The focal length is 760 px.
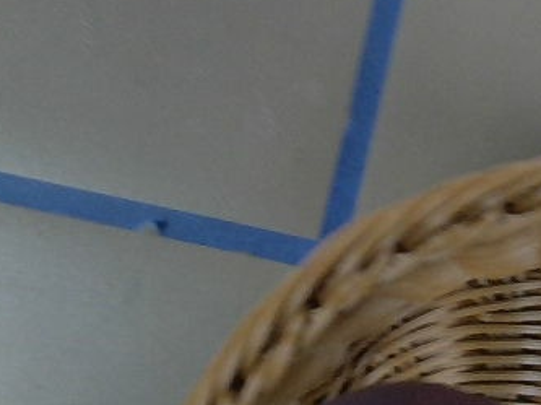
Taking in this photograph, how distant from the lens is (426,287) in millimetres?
219

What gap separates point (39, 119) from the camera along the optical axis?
0.26 meters

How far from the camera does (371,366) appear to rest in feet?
0.78

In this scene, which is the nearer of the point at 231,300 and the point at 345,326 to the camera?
the point at 345,326

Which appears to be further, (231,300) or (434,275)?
(231,300)

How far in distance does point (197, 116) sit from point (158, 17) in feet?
0.11

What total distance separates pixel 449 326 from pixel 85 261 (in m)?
0.12

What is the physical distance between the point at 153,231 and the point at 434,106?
0.10 m

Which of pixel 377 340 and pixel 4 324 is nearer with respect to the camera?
pixel 377 340

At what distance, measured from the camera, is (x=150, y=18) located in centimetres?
25.6

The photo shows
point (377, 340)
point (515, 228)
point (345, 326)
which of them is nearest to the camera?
point (515, 228)

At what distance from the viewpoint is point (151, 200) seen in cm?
25.8

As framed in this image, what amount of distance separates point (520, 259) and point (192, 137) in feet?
0.37

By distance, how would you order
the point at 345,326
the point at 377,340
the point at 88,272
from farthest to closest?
1. the point at 88,272
2. the point at 377,340
3. the point at 345,326

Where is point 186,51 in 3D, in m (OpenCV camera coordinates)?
(-0.027, -0.049, 0.256)

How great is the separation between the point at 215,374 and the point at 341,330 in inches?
1.57

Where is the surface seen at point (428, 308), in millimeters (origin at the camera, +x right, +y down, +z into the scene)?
(50, 33, 233)

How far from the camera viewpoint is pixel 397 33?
0.25 metres

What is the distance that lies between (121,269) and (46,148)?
0.05m

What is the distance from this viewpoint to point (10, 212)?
0.26 m

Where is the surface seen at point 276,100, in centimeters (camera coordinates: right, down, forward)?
(0.2, -3.4, 25.4)

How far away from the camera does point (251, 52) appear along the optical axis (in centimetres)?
25.4

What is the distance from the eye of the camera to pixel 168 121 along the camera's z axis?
25.7 cm
